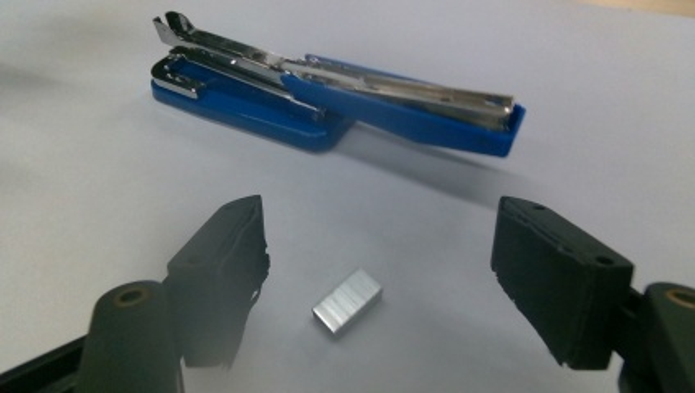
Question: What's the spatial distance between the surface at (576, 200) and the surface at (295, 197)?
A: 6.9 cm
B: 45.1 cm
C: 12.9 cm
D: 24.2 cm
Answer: C

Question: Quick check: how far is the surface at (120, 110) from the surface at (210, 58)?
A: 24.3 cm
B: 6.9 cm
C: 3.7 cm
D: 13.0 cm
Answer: B

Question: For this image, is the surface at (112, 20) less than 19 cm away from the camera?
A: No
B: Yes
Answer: A

